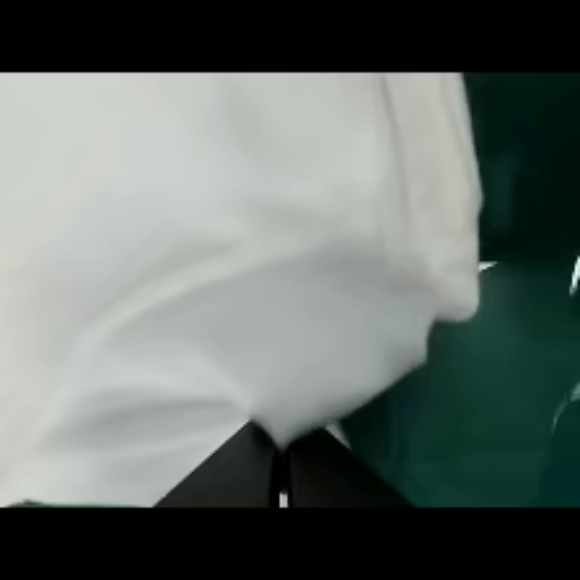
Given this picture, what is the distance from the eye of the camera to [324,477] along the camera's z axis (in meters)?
0.12

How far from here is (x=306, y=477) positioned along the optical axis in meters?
0.12

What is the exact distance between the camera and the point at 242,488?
11.6 cm

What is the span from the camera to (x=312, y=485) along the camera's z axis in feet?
0.38

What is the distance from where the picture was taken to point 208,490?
114mm

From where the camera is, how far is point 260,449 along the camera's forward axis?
5.22 inches

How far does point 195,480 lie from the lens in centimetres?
11.8
